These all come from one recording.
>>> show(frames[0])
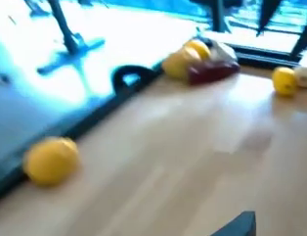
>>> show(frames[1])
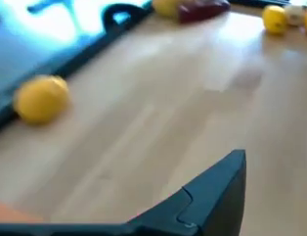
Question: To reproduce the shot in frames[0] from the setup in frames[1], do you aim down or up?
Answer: up

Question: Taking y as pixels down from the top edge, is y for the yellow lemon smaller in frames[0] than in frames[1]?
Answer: no

